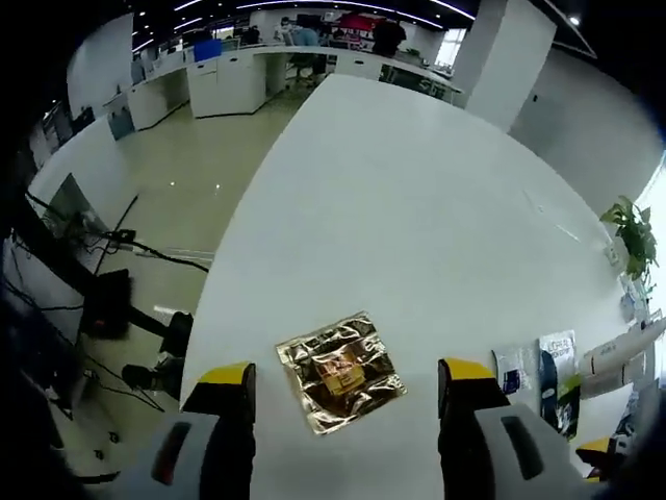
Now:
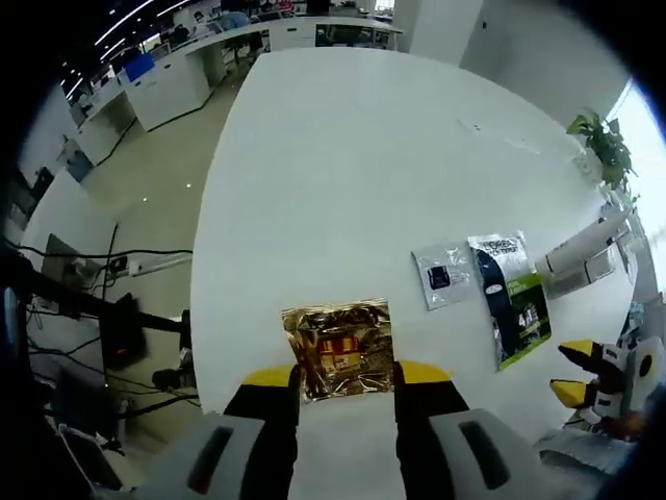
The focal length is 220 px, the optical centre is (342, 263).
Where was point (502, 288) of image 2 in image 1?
[554, 392]
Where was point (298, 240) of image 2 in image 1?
[373, 312]
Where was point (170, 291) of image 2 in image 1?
[169, 286]
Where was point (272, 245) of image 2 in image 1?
[335, 310]
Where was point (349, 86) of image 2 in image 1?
[430, 133]
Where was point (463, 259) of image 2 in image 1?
[531, 362]
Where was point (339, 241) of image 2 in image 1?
[425, 325]
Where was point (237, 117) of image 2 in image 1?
[307, 124]
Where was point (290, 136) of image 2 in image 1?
[371, 167]
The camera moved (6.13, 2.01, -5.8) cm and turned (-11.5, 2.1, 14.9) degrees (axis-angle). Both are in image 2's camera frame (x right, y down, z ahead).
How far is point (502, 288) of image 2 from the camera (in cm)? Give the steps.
Match in image 1: (554, 392)
Lens distortion: too large to triangulate
Depth by eye ≈ 20.0 cm
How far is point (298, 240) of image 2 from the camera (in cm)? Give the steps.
Match in image 1: (373, 312)
Lens distortion: small
Without the rotation = (373, 312) rotated by (11.5, -2.1, -14.9) degrees = (370, 259)
Disparity in x = 370 - 298 = 72 px
Pixels from centre = 370 - 342 = 28 px
Depth = (focal length * move right - pixels from centre * move ahead) / disparity = (220 * 6.13 - 28 * (-5.8)) / 72 = (1348.6 - (-162.4)) / 72 = 1511 / 72 = 21.0 cm
